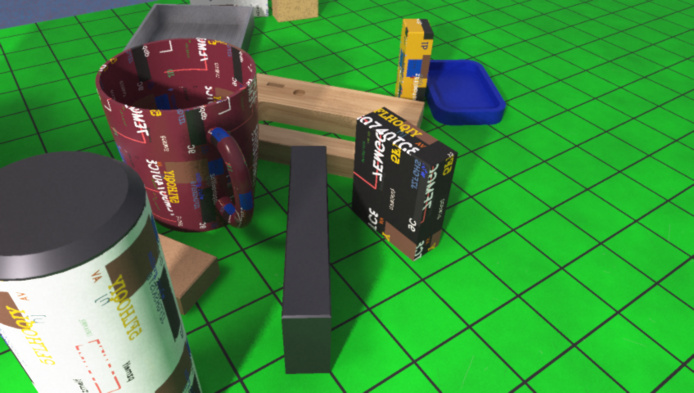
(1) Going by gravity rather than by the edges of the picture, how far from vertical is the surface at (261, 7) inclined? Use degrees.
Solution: 0
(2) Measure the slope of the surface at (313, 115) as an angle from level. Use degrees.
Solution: 89
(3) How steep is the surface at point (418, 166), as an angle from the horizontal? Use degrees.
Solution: 89
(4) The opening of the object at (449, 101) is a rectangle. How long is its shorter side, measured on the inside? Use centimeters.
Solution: 5
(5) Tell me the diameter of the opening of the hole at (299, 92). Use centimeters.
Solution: 1
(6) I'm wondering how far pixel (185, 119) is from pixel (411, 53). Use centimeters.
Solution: 21
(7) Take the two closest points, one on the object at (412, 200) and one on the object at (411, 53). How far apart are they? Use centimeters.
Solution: 12
